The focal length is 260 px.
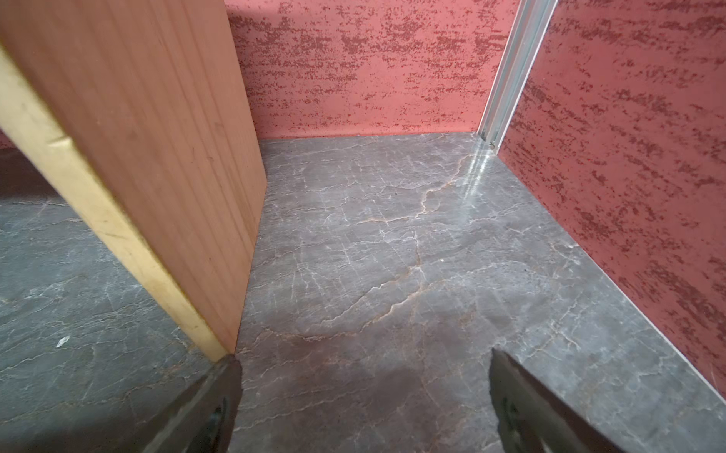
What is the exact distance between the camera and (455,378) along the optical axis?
179mm

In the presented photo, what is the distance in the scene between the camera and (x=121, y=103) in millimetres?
94

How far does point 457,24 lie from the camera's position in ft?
1.159

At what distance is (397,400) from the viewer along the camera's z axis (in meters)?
0.170

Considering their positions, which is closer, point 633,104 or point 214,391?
point 214,391

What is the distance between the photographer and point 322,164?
1.175 feet

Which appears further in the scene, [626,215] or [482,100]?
[482,100]

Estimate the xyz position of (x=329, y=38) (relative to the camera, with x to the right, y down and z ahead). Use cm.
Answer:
(-4.5, -23.5, 34.2)

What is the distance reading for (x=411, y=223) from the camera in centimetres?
28.4

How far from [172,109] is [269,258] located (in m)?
0.144

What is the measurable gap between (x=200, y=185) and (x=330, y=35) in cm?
29.3

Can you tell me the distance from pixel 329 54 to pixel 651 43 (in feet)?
1.111

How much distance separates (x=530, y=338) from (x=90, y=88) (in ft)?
0.902

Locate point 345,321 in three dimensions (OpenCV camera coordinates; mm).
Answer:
(-14, 70, 205)

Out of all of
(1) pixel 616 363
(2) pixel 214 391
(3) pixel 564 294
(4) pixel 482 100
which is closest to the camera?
(2) pixel 214 391

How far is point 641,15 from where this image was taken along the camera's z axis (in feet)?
0.791

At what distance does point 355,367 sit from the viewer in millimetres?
182

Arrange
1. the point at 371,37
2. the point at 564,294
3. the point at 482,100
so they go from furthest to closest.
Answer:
the point at 482,100 > the point at 371,37 > the point at 564,294

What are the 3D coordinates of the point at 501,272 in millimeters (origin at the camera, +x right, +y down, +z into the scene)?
(128, 40, 242)

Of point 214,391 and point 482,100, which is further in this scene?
point 482,100

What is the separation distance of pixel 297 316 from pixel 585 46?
41.2 centimetres

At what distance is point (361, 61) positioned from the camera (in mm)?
363

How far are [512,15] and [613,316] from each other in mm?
371
